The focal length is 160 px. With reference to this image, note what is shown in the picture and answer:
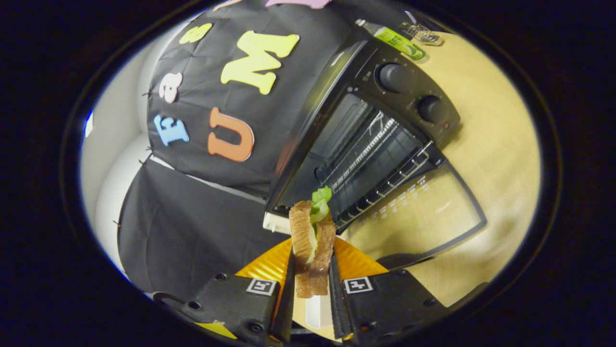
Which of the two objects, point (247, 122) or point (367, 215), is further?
point (247, 122)

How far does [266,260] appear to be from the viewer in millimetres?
95

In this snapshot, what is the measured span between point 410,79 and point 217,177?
1.129 m

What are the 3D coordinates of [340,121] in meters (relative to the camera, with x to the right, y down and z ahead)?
(0.077, -0.180, 0.393)

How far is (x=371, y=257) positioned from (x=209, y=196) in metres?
1.083

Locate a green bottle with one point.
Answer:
[397, 41]

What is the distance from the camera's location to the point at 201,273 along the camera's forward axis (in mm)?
667

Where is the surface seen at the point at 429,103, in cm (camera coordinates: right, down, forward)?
(12.4, -9.2, 11.1)

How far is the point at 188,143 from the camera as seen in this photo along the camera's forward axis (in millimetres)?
796

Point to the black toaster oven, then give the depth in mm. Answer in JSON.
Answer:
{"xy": [365, 130], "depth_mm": 364}

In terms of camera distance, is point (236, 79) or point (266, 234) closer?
point (236, 79)

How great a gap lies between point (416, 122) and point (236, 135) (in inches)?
30.72

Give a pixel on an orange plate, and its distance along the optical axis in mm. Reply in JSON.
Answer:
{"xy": [356, 262], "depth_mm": 91}

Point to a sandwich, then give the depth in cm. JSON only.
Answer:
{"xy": [312, 241], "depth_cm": 10.8}

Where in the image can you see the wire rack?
(380, 168)

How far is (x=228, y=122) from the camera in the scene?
2.164 feet

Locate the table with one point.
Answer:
[491,135]

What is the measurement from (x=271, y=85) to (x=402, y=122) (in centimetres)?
58.5

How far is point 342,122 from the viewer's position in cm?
39.4

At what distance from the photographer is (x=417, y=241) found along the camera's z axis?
16.8cm

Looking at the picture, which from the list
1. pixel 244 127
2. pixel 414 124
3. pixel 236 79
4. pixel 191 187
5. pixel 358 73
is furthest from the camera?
pixel 191 187

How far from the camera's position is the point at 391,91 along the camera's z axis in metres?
0.113

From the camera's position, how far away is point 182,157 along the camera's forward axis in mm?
884
